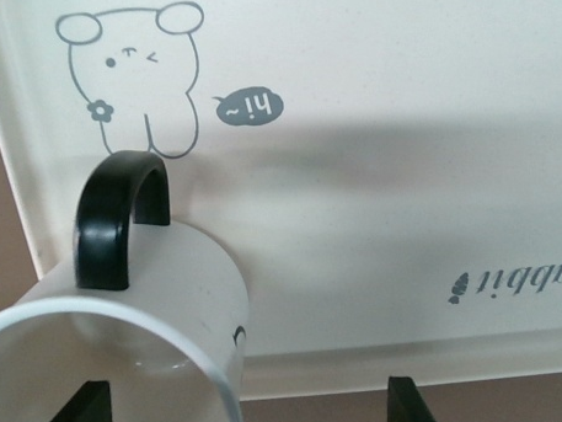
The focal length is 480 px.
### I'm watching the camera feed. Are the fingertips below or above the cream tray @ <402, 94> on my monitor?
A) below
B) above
A) below

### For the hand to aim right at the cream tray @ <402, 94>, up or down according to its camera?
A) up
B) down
A) up

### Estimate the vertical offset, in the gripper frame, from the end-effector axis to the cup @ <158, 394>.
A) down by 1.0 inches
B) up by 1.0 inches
A) down by 1.0 inches

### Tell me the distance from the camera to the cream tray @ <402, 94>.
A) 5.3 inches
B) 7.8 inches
B) 7.8 inches

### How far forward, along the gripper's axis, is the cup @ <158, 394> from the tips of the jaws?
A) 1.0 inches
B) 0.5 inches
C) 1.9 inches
C) 1.9 inches

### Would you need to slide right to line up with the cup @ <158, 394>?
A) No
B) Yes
A) No

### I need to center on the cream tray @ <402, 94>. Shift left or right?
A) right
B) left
A) right

